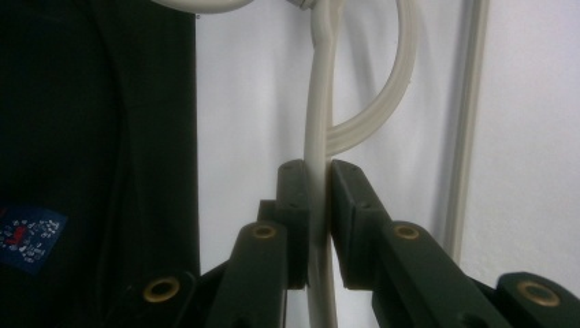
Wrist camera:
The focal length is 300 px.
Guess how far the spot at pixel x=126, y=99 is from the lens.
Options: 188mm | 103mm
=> 188mm
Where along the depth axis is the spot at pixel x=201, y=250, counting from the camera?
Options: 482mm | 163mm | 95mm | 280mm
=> 163mm
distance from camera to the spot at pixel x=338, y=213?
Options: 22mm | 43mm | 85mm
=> 85mm
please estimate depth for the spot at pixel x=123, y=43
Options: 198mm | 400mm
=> 198mm
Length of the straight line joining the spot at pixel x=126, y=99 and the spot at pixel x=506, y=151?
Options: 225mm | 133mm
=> 225mm
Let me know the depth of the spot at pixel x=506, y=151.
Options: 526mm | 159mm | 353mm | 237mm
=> 159mm
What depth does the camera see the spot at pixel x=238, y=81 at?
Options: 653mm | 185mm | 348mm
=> 185mm
